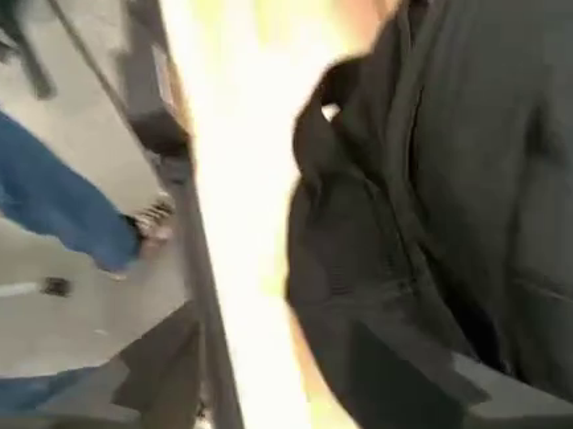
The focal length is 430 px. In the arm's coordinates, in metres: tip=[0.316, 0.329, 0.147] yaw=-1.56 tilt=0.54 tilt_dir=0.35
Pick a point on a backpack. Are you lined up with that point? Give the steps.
Backpack: at (451, 356)
Going straight down, the gripper lands at: (295, 308)
Gap right in the image ≈ 0.034 m
Gap up in the image ≈ -0.007 m
Image right, in the arm's axes = (cos(yaw), sin(yaw)) = (cos(-1.56), sin(-1.56)) = (0.011, -1.000)
Image up, in the arm's axes = (-sin(yaw), cos(yaw)) = (1.000, 0.011)
Move = gap right × image right + gap up × image up = 0.034 × (0.011, -1.000) + (-0.007) × (1.000, 0.011) = (-0.007, -0.034) m
Goal = tip + move = (0.316, 0.329) + (-0.007, -0.034) = (0.309, 0.295) m
Distance to move = √((-0.007)² + (-0.034)²) = 0.035 m
Lined up (within 0.02 m)? 0.035 ≥ 0.02, so no
